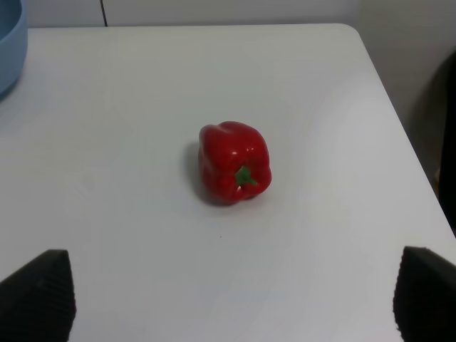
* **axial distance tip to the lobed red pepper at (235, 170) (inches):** 11.4
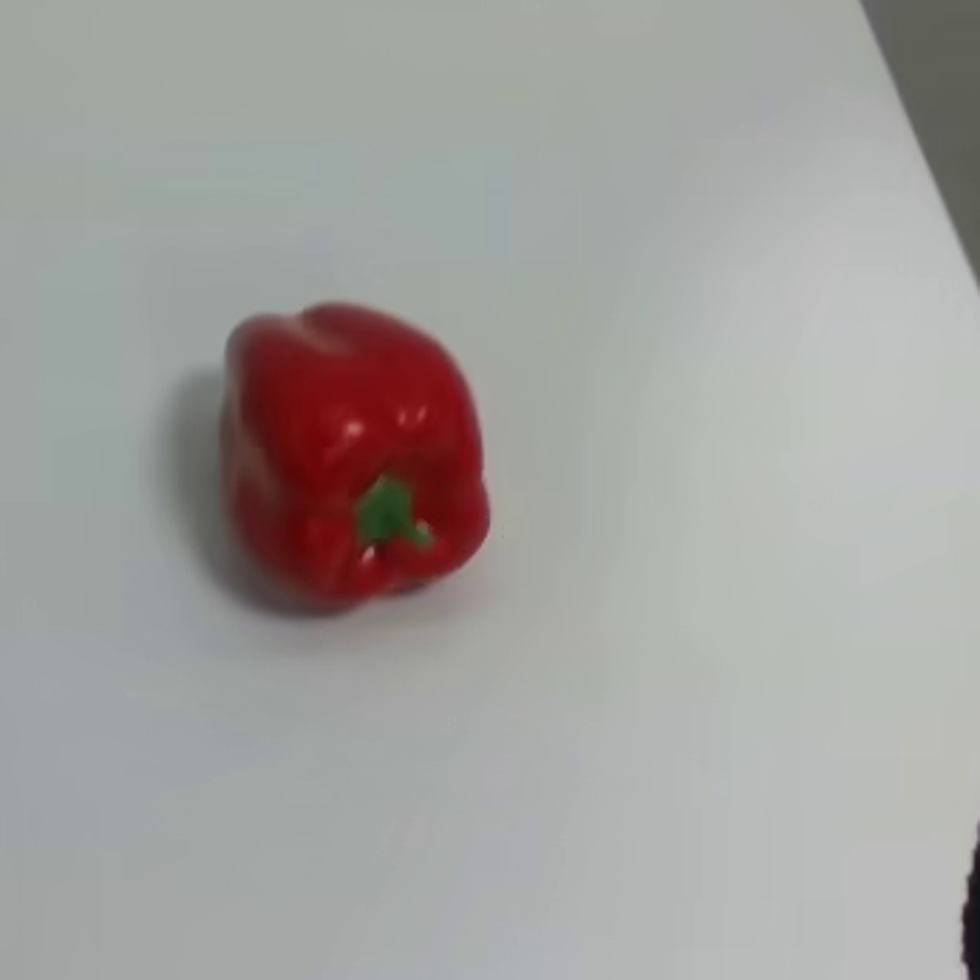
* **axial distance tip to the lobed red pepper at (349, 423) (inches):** 12.3
